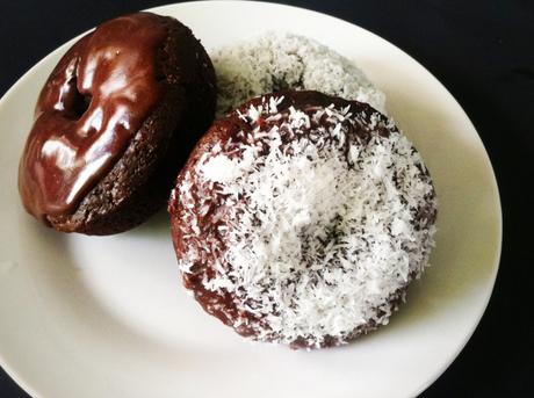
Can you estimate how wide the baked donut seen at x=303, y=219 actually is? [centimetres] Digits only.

7.8

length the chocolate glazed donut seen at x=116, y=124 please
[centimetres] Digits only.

7.6

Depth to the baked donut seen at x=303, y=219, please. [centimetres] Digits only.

28.7

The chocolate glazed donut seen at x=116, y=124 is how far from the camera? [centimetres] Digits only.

30.7

